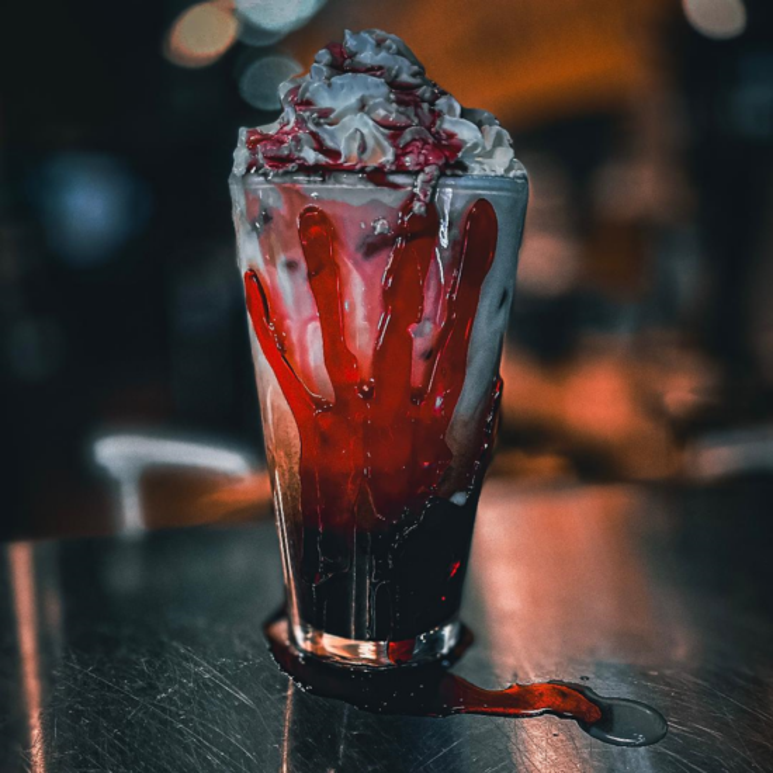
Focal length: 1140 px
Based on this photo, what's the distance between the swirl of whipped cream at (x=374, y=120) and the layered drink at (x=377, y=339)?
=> 6.3 cm
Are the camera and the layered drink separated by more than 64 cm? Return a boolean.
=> false
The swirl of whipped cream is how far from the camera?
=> 32.7 cm
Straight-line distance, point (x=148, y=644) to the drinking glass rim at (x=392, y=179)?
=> 17.0 cm
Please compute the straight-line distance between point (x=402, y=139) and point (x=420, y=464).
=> 9.7 cm
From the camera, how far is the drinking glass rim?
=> 32.0 cm
